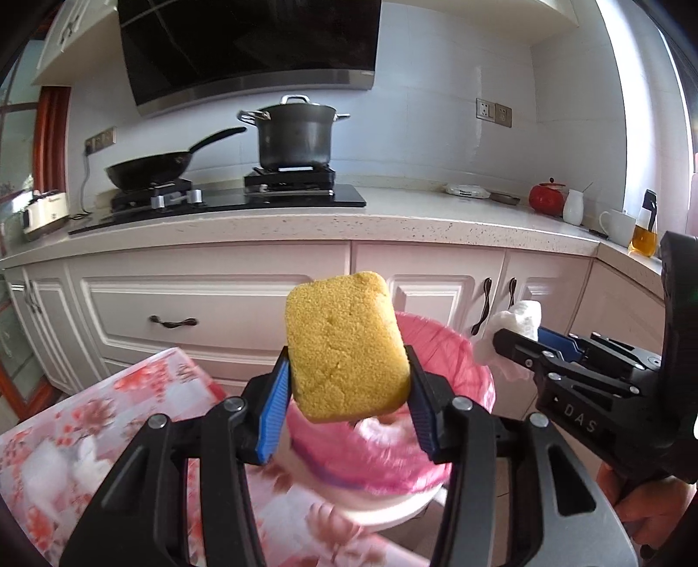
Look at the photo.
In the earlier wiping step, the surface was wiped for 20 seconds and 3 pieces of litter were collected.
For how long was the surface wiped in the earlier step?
The surface was wiped for 20 seconds.
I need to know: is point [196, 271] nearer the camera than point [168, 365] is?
No
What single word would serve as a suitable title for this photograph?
Kitchen
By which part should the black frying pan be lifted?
By its long handle
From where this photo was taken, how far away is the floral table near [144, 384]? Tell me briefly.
Maybe 11.7 inches.
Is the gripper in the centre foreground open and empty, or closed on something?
Closed on an object
